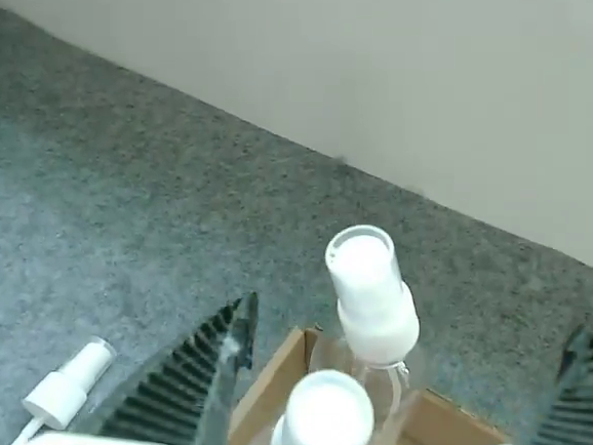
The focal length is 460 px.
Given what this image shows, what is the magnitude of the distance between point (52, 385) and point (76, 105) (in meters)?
0.263

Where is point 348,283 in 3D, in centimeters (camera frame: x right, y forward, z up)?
(1.3, 11.9, -1.6)

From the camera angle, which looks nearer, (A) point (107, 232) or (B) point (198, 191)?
(A) point (107, 232)

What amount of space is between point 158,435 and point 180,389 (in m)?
0.010

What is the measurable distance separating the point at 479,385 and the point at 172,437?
8.31 inches

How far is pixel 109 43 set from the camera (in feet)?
1.424

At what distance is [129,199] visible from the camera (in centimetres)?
32.3

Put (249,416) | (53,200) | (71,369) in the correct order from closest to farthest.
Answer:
(249,416)
(71,369)
(53,200)

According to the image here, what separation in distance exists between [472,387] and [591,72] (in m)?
0.176

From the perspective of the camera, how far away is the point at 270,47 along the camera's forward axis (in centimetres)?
34.0

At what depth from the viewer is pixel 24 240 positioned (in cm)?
29.4

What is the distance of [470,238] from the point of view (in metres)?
0.316

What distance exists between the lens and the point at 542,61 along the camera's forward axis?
24.7 centimetres

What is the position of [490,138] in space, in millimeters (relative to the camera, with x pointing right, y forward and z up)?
(122, 289, 52)

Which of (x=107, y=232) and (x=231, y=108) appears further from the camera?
(x=231, y=108)

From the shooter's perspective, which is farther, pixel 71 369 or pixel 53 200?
pixel 53 200

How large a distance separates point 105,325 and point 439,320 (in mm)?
189

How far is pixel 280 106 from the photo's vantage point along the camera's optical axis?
1.202ft

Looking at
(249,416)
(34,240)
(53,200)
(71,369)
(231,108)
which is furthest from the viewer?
(231,108)

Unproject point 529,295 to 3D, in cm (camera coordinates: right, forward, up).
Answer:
(14.4, 28.5, -4.5)

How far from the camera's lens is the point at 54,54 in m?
0.447

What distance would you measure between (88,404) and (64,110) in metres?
0.260

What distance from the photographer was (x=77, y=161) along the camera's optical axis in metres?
0.347
